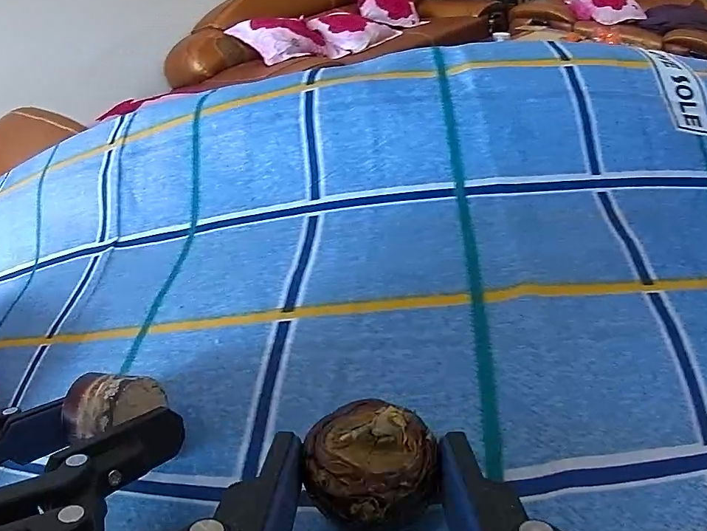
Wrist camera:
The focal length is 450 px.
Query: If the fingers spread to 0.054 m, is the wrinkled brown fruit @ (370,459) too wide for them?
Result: No
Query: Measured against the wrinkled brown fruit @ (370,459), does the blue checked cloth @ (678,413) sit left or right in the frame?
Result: right
